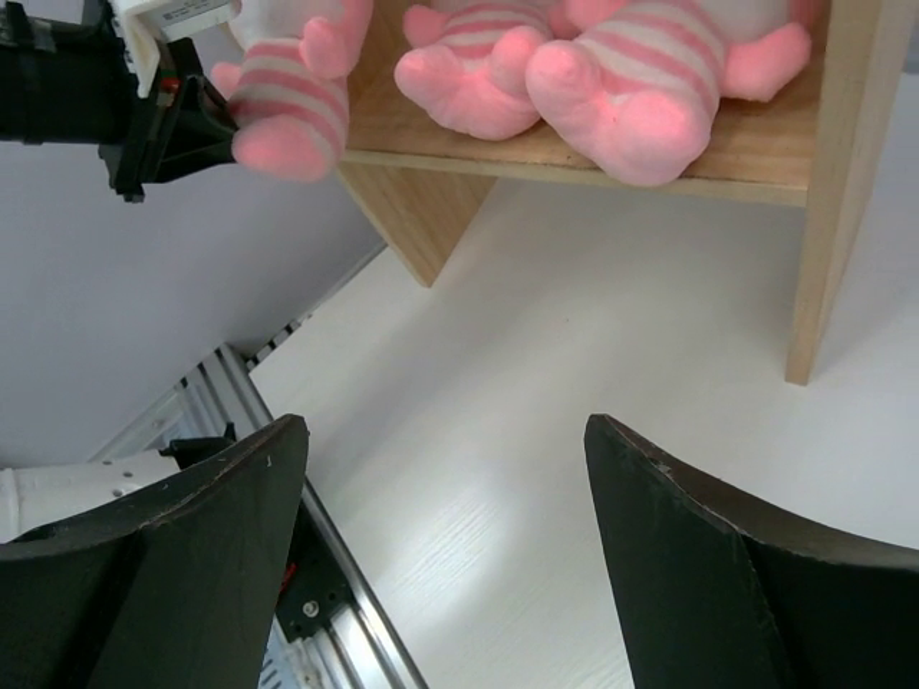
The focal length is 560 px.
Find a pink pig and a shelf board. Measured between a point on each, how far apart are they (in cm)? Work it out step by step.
Pink pig: at (629, 92), depth ≈ 27.6 cm
Shelf board: at (757, 158), depth ≈ 29.7 cm
Offset in the image plane ≈ 7.9 cm
Depth offset = 29.7 − 27.6 = 2.1 cm
Total distance = √(offset in the image plane² + depth offset²) = √(7.9² + 2.1²) = 8.2 cm
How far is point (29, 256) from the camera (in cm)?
56.4
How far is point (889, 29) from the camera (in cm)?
23.5
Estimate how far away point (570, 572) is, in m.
0.44
